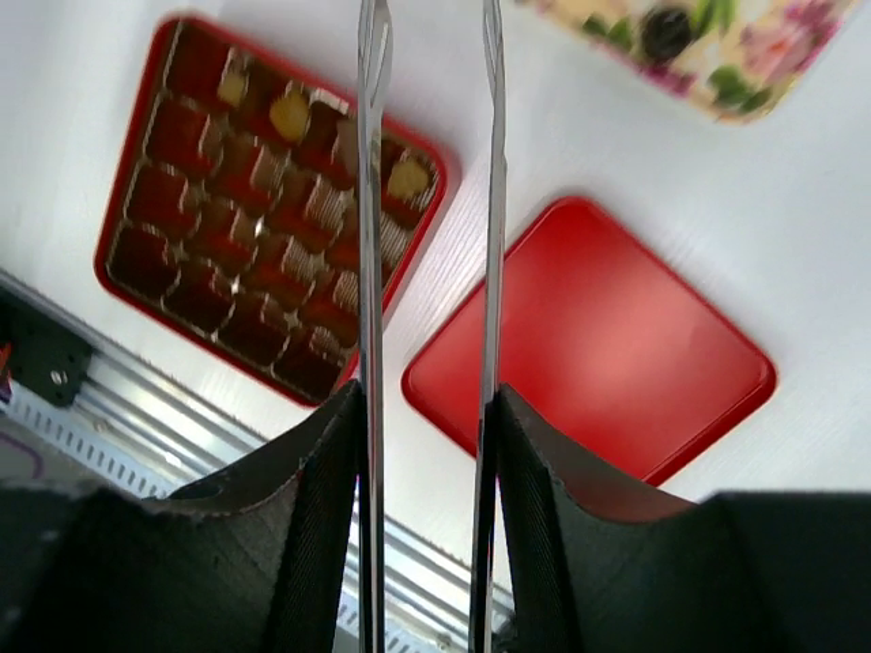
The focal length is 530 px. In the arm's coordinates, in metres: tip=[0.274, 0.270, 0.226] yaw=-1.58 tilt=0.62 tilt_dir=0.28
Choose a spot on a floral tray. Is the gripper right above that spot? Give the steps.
Floral tray: at (727, 55)
Where the gripper would land: (496, 267)
Gap right in the picture ≈ 0.121 m
Gap up in the picture ≈ 0.121 m
Picture right, in the arm's axes = (cos(yaw), sin(yaw)) = (cos(-1.58), sin(-1.58)) = (-0.009, -1.000)
Picture up, in the arm's axes = (-sin(yaw), cos(yaw)) = (1.000, -0.009)
Move = gap right × picture right + gap up × picture up = 0.121 × (-0.009, -1.000) + 0.121 × (1.000, -0.009) = (0.120, -0.122) m
New position = tip + move = (0.274, 0.270) + (0.120, -0.122) = (0.394, 0.148) m
Length of the move = √(0.120² + (-0.122)²) = 0.171 m
Lined up (within 0.02 m)? 0.171 ≥ 0.02, so no
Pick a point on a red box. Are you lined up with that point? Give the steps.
Red box: at (227, 238)
Where the gripper would land: (496, 267)
Gap right in the picture ≈ -0.171 m
Gap up in the picture ≈ 0.016 m
Picture right, in the arm's axes = (cos(yaw), sin(yaw)) = (cos(-1.58), sin(-1.58)) = (-0.009, -1.000)
Picture up, in the arm's axes = (-sin(yaw), cos(yaw)) = (1.000, -0.009)
Move = gap right × picture right + gap up × picture up = -0.171 × (-0.009, -1.000) + 0.016 × (1.000, -0.009) = (0.018, 0.171) m
New position = tip + move = (0.274, 0.270) + (0.018, 0.171) = (0.292, 0.441) m
Length of the move = √(0.018² + 0.171²) = 0.172 m
Lined up (within 0.02 m)? 0.172 ≥ 0.02, so no
